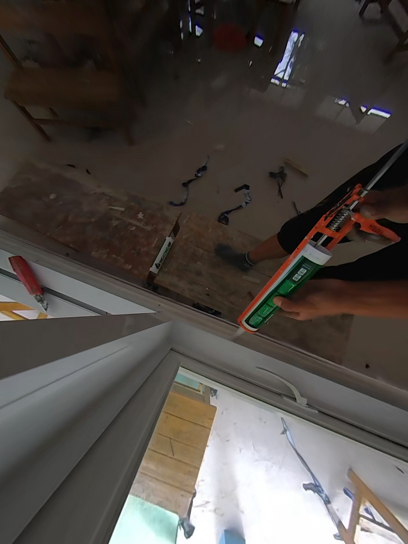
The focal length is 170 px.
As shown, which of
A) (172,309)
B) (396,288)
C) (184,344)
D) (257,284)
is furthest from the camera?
(257,284)

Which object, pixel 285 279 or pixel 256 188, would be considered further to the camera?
pixel 256 188

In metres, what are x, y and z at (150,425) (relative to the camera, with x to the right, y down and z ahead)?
(-0.051, 0.147, 0.164)

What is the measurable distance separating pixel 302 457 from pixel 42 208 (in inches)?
98.91

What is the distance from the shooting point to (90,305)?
1.375 feet

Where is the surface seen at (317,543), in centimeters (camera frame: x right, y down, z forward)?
(79.9, 190.4, 120.5)

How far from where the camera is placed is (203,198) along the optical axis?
1.769m

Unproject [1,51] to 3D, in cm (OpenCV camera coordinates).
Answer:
(-170.0, -185.6, 144.6)

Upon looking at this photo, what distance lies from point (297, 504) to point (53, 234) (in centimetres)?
243.7

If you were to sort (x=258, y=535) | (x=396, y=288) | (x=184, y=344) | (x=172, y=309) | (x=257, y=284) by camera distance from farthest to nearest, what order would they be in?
(x=258, y=535), (x=257, y=284), (x=172, y=309), (x=184, y=344), (x=396, y=288)

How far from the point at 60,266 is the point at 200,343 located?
0.435 m

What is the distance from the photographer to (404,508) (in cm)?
124.4

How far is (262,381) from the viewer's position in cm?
37.2

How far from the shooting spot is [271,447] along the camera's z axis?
4.413 ft

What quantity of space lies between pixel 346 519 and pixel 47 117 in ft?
12.842

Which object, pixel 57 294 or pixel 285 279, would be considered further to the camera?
pixel 57 294

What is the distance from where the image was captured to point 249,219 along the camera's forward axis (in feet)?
5.908

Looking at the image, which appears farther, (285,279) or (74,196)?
(74,196)

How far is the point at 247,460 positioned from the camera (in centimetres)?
130.6

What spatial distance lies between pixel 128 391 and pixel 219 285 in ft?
2.612

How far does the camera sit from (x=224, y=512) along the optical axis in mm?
1242

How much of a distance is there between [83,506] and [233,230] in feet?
6.001

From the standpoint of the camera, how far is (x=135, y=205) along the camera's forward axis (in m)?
1.016
